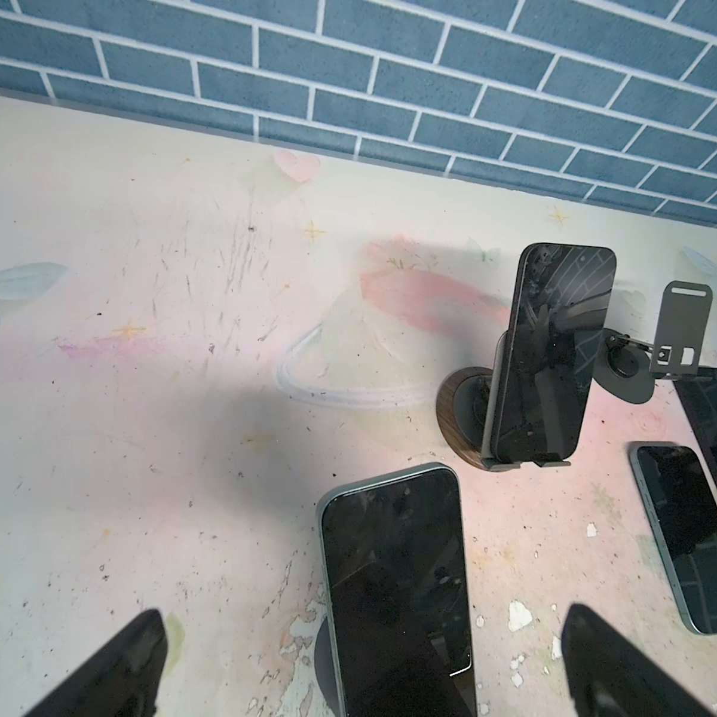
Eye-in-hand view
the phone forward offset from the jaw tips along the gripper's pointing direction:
0.069 meters
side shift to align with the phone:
Right 0.018 meters
